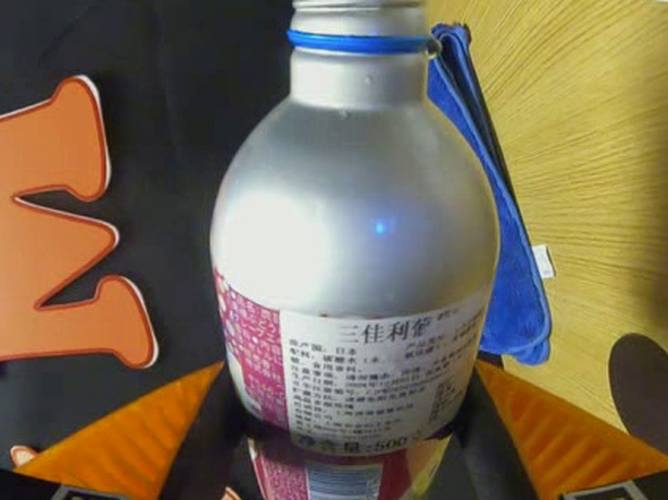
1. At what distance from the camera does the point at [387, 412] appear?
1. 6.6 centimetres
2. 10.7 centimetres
2. 10.7 centimetres
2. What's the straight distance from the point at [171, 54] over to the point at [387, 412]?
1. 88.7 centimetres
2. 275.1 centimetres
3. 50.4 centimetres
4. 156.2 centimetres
3. 50.4 centimetres
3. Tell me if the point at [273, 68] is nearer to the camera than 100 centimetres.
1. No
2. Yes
2. Yes
